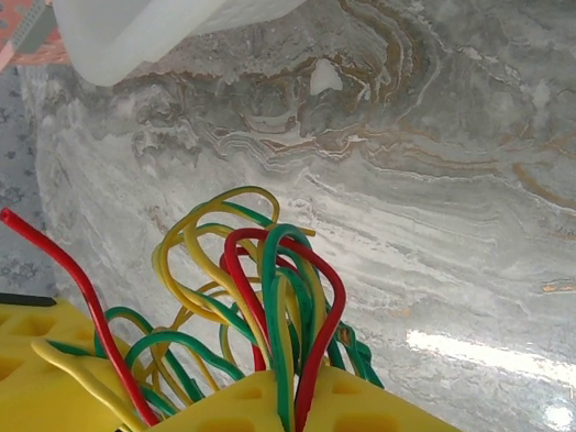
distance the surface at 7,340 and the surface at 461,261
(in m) Around 0.170 m
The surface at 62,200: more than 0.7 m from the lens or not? No
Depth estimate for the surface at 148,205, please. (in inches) Around 15.1 in
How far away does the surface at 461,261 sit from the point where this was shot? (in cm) Around 19.0 cm
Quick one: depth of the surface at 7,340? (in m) Around 0.110 m
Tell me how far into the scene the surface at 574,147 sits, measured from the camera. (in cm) Around 15.4 cm
